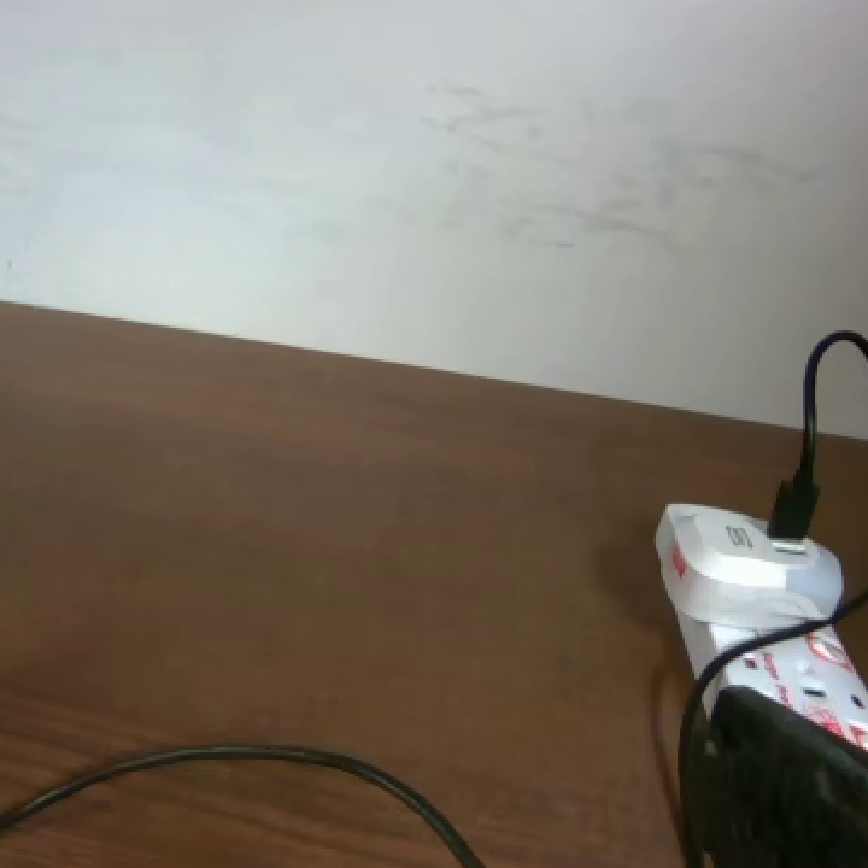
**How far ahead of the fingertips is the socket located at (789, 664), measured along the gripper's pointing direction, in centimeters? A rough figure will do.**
19 cm ahead.

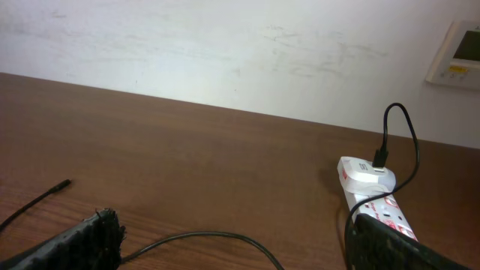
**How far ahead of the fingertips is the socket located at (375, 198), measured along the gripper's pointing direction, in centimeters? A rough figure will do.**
20 cm ahead.

